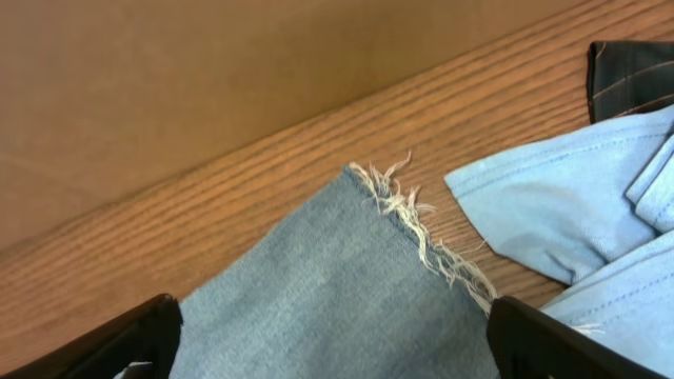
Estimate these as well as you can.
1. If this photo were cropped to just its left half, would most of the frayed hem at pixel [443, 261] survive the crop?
no
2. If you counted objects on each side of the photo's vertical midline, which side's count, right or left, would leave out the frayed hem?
left
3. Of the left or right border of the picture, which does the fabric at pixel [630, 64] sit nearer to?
right
